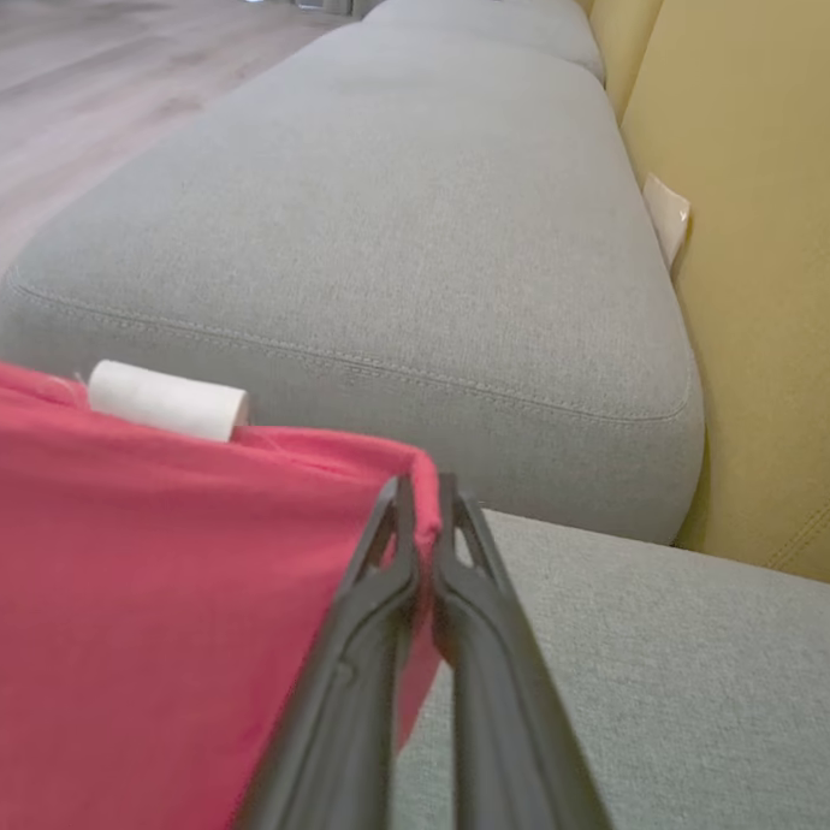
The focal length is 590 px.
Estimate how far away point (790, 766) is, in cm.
21.0
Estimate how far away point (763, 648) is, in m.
0.254
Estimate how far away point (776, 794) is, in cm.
20.1
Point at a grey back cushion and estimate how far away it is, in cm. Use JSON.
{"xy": [366, 254], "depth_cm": 45.7}
